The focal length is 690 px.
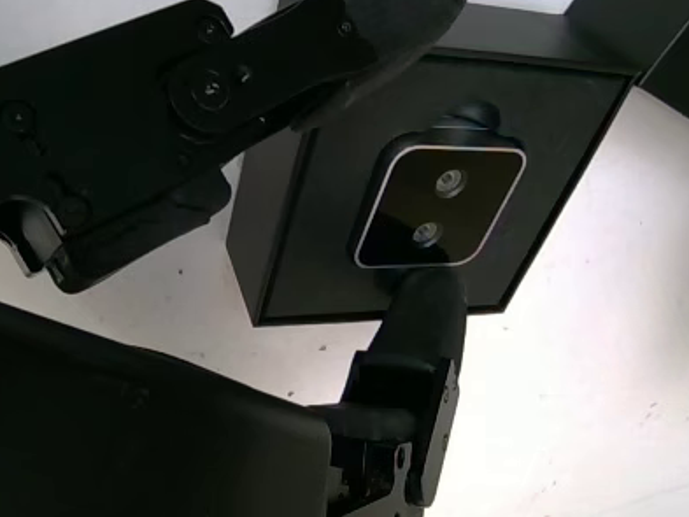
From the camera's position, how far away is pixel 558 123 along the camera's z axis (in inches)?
7.28

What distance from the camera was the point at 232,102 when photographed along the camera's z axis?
0.088 meters

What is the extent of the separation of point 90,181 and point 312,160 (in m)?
0.091

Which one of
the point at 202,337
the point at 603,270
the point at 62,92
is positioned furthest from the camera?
the point at 603,270

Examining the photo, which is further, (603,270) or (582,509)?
(582,509)

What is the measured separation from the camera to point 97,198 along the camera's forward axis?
7.9 cm

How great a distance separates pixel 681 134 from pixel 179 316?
0.190 m

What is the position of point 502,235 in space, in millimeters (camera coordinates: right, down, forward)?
(44, -7, 201)

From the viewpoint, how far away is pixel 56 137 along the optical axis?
76 millimetres

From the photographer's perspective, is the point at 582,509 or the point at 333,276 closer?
the point at 333,276

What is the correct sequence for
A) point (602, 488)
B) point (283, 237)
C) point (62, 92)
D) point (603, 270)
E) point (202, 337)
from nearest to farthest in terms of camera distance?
point (62, 92)
point (283, 237)
point (202, 337)
point (603, 270)
point (602, 488)

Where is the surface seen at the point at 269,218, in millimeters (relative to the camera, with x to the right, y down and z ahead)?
(-20, -10, 178)

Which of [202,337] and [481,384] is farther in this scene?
[481,384]

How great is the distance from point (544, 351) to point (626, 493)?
0.175 meters

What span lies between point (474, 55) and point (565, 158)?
0.047 metres

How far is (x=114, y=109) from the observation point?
0.080m

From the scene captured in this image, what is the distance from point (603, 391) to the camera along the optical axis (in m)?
0.350

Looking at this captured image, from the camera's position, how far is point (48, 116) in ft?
0.247

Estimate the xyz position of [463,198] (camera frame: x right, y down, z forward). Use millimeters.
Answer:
(30, -15, 180)

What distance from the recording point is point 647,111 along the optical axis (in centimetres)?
24.6

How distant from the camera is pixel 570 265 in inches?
11.12
